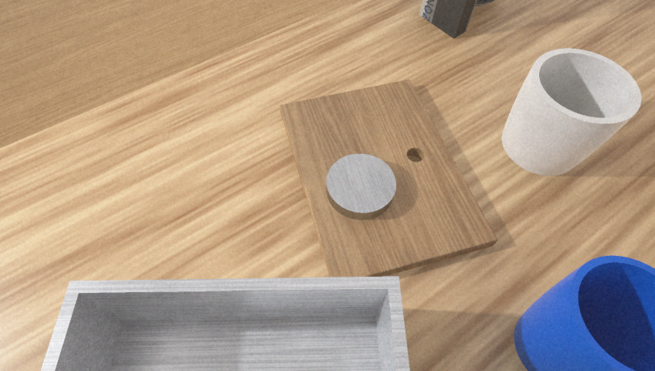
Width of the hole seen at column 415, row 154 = 1 centimeter
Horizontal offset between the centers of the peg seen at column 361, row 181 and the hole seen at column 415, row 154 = 5 centimeters
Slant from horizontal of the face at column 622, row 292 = 88°
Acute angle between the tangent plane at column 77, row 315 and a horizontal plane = 90°
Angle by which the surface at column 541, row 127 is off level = 87°
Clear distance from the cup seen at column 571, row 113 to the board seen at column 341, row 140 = 4 centimeters
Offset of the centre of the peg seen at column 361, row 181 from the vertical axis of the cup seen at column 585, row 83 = 14 centimeters
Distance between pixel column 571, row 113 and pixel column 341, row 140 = 14 centimeters
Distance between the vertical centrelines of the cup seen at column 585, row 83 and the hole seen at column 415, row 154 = 9 centimeters
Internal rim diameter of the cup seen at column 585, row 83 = 5 centimeters
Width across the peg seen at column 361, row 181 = 4 centimeters
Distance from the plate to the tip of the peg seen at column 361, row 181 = 1 centimeter
